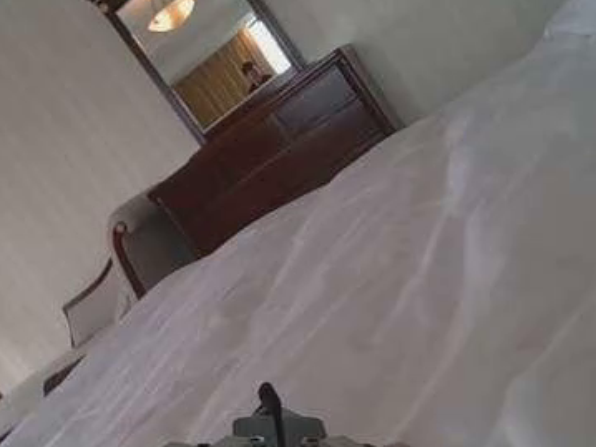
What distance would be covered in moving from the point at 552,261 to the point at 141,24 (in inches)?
129.51

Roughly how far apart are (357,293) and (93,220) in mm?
3389

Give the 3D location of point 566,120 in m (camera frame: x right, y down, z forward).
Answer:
(0.270, -0.102, 0.692)

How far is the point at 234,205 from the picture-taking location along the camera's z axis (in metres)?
3.170

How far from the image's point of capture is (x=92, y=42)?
3.493 metres

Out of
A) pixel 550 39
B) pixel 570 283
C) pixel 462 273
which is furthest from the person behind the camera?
pixel 550 39

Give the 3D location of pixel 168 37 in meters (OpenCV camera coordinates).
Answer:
(-0.673, -0.956, 3.403)

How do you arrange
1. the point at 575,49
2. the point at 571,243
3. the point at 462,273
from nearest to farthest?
the point at 571,243
the point at 462,273
the point at 575,49

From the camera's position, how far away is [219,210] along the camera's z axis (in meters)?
3.190

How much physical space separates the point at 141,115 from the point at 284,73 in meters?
0.821

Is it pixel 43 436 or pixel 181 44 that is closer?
pixel 43 436

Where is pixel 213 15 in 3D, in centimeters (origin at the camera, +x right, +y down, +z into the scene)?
(-43.2, -104.0, 334.5)

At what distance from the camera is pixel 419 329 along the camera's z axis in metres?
0.482

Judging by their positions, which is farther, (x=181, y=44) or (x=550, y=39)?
(x=181, y=44)

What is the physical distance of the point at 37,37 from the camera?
3530 millimetres

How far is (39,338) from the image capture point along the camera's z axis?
4.068 m

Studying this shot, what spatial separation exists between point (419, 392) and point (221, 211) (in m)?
2.830

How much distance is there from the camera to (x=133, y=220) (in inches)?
118.98

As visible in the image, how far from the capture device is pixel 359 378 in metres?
0.470

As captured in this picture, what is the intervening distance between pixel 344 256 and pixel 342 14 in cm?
270.0

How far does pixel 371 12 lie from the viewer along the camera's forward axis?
3.244m

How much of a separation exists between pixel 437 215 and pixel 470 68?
107.29 inches

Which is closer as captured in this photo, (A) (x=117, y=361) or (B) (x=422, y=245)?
(B) (x=422, y=245)
